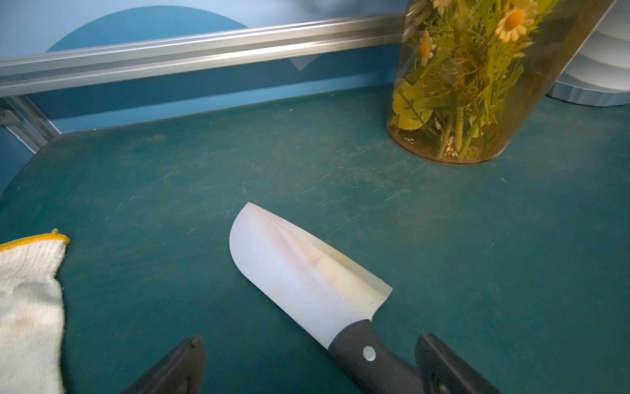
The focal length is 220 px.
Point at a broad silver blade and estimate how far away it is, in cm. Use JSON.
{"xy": [326, 292], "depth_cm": 15.3}
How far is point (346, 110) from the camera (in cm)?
32.2
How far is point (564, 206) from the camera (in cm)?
20.5
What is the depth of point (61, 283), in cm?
17.7
